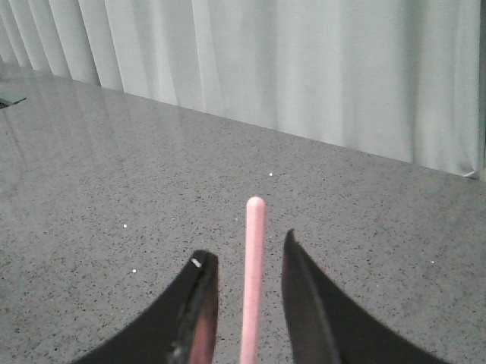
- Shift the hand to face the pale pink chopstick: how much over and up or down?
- 0.2 cm right, then 2.0 cm up
